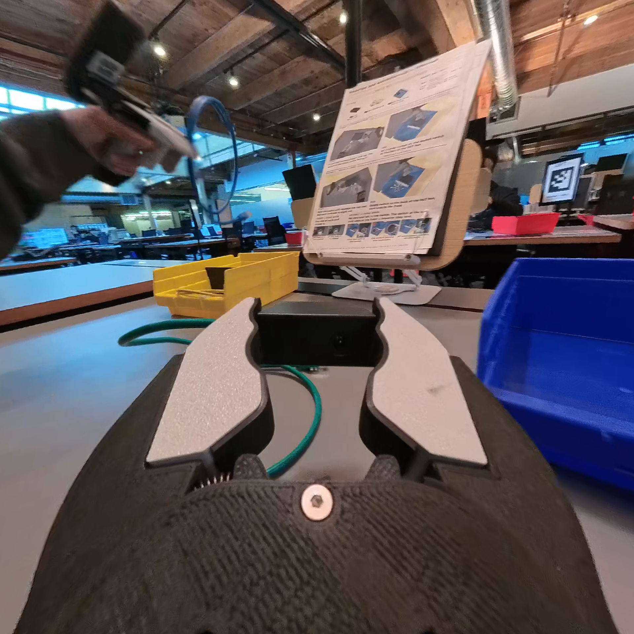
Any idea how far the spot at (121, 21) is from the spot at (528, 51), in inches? 257.9 in.
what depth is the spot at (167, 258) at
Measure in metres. 4.185 m.
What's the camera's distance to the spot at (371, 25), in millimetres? 3603 mm.
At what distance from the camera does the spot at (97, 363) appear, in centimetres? 39.5 cm.
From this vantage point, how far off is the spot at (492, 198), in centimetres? 195.9 cm.
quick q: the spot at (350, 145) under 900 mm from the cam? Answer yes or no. Yes.
